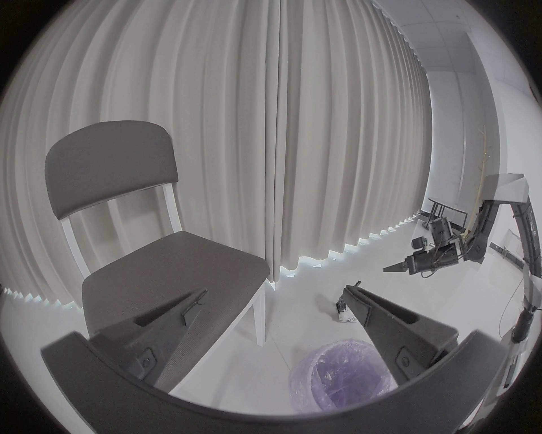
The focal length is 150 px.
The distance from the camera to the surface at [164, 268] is 317 millimetres.
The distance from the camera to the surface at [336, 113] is 618 millimetres.
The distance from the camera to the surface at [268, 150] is 540 millimetres.
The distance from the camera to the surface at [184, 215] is 532 millimetres.
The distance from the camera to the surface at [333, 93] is 579 millimetres.
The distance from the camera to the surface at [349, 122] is 682 millimetres.
